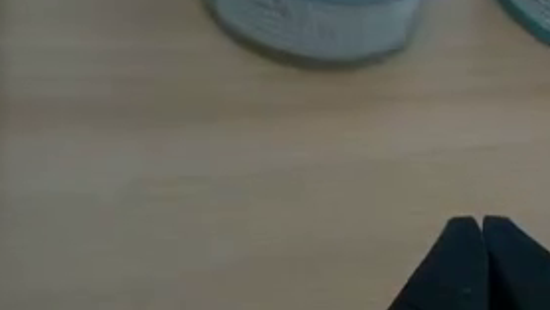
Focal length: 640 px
Input: What's the depth to the spot at (366, 243)?
Output: 18.4 centimeters.
Input: Tell me by how much the spot at (519, 74) is farther from the camera than the spot at (54, 113).
Output: 3.1 centimeters.
Input: Does the spot at (499, 26) or the spot at (200, 200) sit farther from the camera?
Output: The spot at (499, 26).
